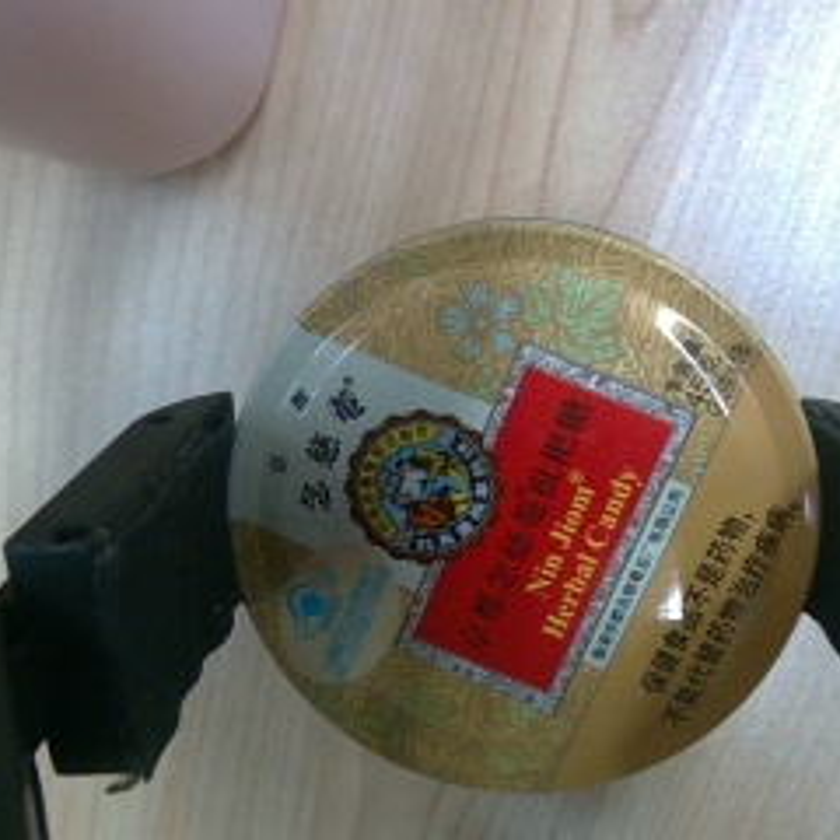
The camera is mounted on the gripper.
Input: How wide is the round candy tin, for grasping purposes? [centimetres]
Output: 6.6
